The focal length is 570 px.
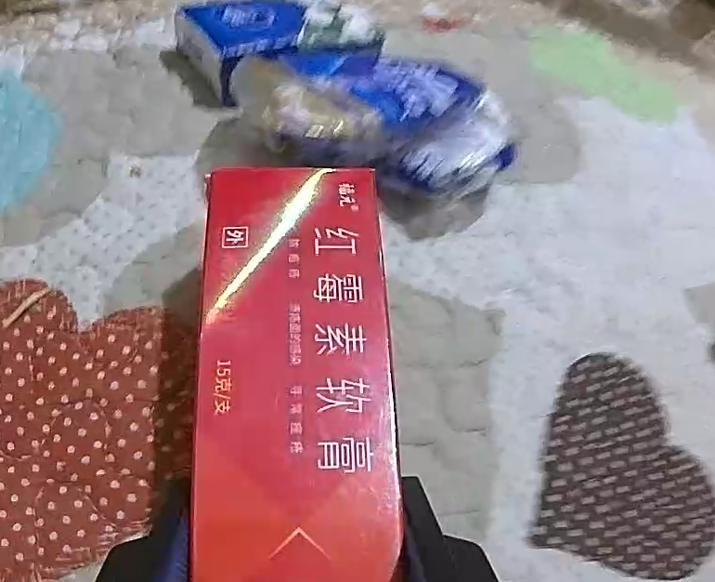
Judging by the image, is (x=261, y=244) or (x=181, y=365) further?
(x=181, y=365)

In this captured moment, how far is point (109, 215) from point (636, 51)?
12.17 inches

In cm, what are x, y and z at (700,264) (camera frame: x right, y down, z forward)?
(14.6, -1.4, 21.1)

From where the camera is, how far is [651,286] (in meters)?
0.198

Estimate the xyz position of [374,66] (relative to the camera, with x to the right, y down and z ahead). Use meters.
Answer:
(0.007, -0.075, 0.180)

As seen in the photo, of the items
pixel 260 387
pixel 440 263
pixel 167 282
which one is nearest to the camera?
pixel 260 387

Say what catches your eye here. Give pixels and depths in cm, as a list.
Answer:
- long red box [297,472]: 9.7 cm

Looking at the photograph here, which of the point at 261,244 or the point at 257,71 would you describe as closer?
the point at 261,244

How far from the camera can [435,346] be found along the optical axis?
0.556ft

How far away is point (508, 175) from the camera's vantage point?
0.214m

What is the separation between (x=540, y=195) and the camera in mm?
211

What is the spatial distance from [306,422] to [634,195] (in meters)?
0.188

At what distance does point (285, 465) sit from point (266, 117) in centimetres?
10.3

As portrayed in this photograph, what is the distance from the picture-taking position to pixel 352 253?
0.394 ft

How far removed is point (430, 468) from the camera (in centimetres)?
14.9

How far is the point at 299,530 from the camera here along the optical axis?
92 mm

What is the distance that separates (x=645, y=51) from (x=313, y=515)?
13.34 inches

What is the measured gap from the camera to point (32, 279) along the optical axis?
0.515 ft
